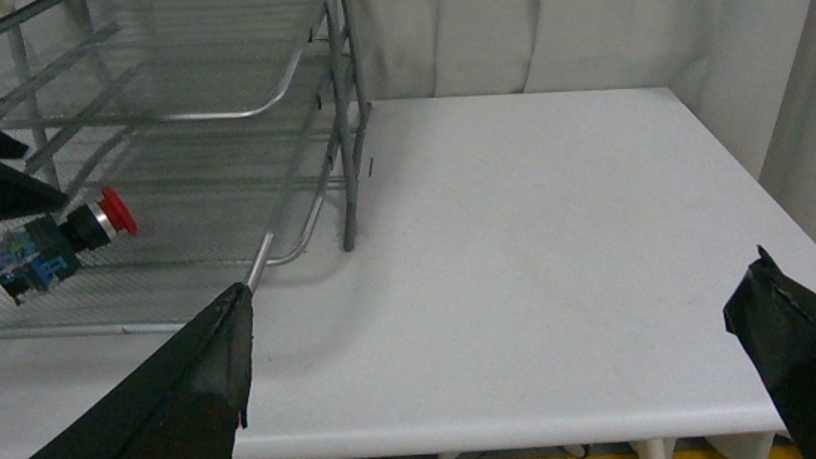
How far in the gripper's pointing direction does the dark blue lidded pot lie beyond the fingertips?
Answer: No dark blue lidded pot visible
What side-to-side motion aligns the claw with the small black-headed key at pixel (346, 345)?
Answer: No small black-headed key in view
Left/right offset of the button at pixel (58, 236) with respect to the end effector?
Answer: Left by 0.226m
